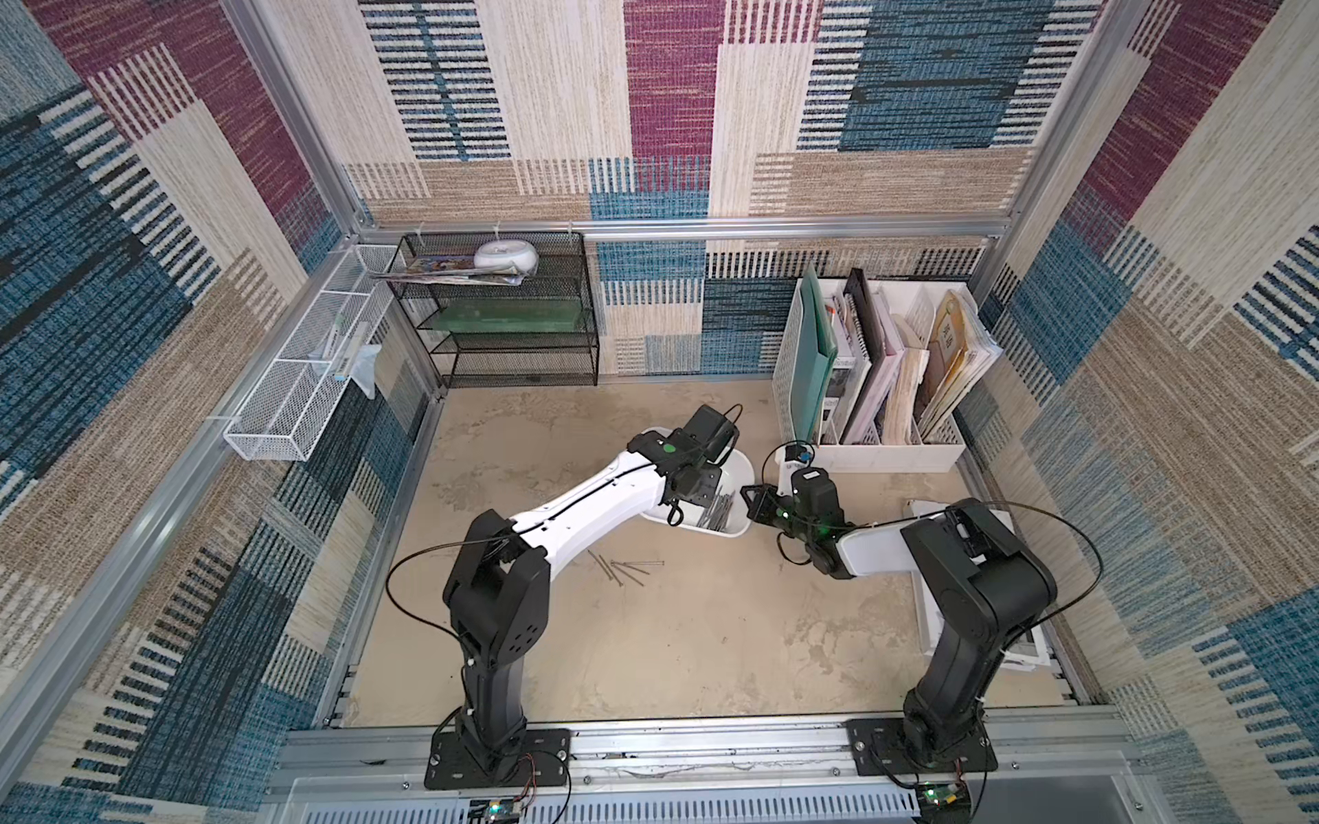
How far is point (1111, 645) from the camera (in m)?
0.79
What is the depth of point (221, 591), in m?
0.67
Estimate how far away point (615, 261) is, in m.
1.03
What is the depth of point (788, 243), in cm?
101.2
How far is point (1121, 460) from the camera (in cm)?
75.9
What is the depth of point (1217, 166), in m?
0.61
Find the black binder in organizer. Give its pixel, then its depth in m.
(857, 290), 0.943 m
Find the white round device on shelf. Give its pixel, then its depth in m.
(516, 255), 0.899 m
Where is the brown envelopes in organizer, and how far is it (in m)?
(963, 351), 0.907 m
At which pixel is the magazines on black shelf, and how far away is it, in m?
(508, 264), 0.804 m
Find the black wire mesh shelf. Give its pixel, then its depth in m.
(490, 310), 1.089 m
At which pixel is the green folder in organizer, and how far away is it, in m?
(814, 355), 0.835 m
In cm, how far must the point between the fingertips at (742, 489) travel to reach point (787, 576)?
17.2
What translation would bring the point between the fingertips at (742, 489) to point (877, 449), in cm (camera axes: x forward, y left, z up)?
1.3, -25.9, 7.6
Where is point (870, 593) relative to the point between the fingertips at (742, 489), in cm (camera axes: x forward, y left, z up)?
-7.3, -21.1, -17.2
